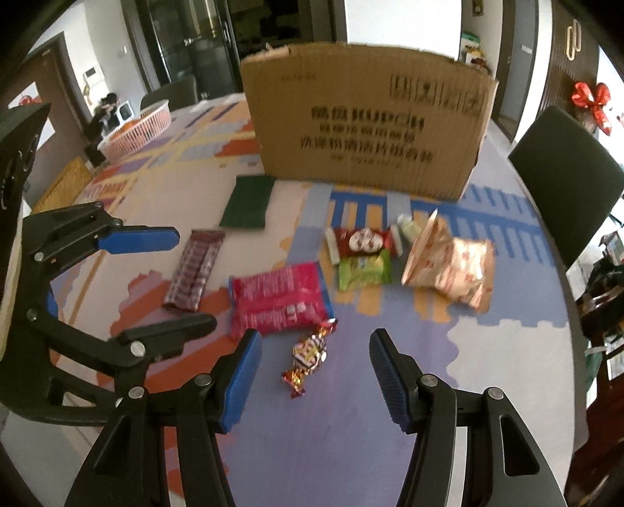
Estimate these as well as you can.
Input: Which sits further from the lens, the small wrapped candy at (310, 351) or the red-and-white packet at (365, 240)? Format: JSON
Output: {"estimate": "red-and-white packet"}
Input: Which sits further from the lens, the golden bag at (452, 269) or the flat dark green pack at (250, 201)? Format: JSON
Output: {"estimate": "flat dark green pack"}
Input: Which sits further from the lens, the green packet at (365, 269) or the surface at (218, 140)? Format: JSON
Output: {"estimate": "surface at (218, 140)"}
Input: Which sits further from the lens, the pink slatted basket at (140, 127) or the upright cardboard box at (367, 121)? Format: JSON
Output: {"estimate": "pink slatted basket"}
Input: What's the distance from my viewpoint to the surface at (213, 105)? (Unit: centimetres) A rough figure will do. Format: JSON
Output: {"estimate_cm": 55}
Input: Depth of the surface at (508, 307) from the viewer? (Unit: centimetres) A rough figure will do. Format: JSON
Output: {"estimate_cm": 16}
